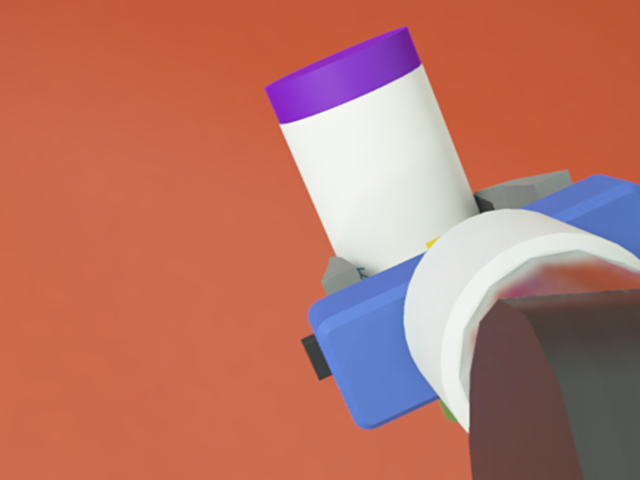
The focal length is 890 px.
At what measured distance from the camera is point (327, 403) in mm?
1487

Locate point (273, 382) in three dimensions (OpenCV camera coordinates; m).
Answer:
(-0.079, 0.242, 1.507)

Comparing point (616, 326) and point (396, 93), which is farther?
point (396, 93)

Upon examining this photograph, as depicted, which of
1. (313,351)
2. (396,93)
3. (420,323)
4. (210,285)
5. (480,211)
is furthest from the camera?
(210,285)

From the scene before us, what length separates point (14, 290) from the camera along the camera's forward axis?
159.6 centimetres

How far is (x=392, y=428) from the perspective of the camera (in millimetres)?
1465

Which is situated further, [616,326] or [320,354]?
[320,354]

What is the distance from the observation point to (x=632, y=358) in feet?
0.396

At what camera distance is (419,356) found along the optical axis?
0.767 feet

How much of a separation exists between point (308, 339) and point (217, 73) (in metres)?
1.680

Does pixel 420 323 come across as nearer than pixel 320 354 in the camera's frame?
Yes

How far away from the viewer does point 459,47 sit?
6.402 feet

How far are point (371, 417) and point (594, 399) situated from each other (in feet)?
0.468

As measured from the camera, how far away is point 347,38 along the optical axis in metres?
1.960

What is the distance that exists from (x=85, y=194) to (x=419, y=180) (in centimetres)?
147.4

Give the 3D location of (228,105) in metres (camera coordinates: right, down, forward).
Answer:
(-0.190, -0.280, 1.847)

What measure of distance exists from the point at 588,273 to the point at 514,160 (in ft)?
5.372

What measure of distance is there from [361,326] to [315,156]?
100 millimetres

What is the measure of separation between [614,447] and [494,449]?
0.043 meters

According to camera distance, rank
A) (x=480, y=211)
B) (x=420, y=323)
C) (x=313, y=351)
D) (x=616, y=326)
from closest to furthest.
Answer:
(x=616, y=326) < (x=420, y=323) < (x=313, y=351) < (x=480, y=211)

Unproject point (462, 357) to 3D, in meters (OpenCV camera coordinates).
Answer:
(0.033, 0.027, 0.206)

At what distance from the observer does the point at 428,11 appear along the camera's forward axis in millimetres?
2012

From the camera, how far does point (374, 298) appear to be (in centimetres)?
24.9
